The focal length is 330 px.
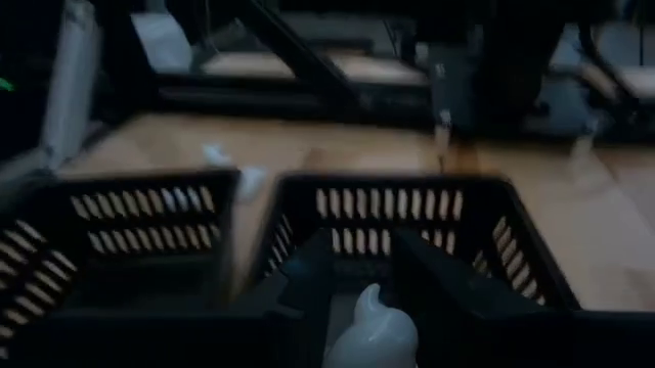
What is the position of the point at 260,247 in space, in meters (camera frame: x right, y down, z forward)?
(-0.027, 0.025, 0.132)

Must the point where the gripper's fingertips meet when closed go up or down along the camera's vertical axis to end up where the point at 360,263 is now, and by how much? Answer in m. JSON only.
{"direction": "down", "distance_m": 0.024}

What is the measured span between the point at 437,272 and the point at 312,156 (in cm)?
21.1

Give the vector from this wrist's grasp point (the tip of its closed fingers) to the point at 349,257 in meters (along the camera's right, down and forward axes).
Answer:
(0.002, 0.021, 0.077)

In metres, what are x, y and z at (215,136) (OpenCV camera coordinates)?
(-0.103, -0.046, 0.307)

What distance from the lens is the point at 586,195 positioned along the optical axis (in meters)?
0.23

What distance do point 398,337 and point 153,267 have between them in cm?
16.0

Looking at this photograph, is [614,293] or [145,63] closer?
[614,293]

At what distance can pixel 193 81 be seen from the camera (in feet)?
1.18

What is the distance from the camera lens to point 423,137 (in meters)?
0.29

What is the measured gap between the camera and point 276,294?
0.06 metres

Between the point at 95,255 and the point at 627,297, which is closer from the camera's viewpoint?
the point at 627,297

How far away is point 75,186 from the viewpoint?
17.4 cm

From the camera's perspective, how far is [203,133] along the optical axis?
31.3cm

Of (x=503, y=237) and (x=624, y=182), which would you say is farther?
(x=624, y=182)

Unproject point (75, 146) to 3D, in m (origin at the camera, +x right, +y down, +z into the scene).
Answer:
(-0.219, -0.034, 0.286)

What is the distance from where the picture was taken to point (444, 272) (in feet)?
0.24

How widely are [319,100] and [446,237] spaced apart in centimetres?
18.3

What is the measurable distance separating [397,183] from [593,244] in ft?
0.43

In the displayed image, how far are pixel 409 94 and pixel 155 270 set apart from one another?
252 mm

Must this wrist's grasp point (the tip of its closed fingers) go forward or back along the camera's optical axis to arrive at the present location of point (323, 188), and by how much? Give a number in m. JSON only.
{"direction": "forward", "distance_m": 0.061}

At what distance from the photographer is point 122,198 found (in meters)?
0.18

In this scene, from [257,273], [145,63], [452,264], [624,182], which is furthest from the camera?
[145,63]

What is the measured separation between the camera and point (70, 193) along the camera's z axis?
0.17 meters

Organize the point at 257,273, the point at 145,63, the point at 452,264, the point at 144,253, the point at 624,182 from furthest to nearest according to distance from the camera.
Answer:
the point at 145,63 → the point at 624,182 → the point at 144,253 → the point at 257,273 → the point at 452,264

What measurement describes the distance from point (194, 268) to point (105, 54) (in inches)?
9.64

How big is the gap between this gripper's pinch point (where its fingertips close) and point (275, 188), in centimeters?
6.4
